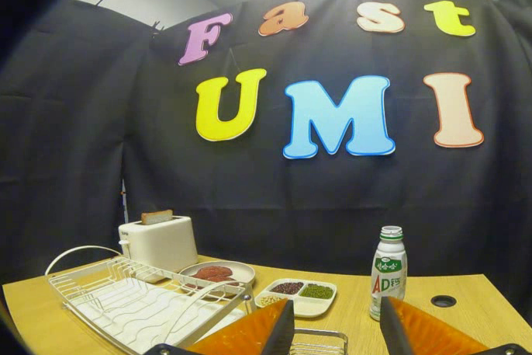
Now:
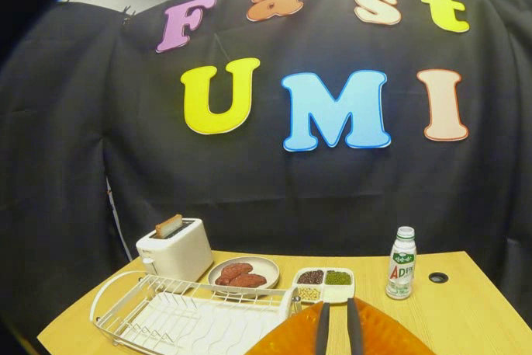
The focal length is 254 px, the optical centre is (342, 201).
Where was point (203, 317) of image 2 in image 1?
[156, 303]
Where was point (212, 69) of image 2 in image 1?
[224, 80]
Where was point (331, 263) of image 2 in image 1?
[317, 278]
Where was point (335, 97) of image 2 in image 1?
[336, 103]
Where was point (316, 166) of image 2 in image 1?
[316, 175]
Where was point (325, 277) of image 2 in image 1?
[302, 289]
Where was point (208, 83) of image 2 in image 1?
[219, 92]
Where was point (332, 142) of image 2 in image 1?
[332, 149]
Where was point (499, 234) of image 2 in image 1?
[528, 257]
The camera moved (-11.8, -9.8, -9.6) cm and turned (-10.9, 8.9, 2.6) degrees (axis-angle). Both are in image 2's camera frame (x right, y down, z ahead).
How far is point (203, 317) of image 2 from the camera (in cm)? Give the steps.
In image 1: (156, 303)
Lens distortion: too large to triangulate
Depth ~ 44.0 cm
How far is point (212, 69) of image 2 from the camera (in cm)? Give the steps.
In image 1: (224, 80)
Lens distortion: too large to triangulate
Depth ~ 67.7 cm
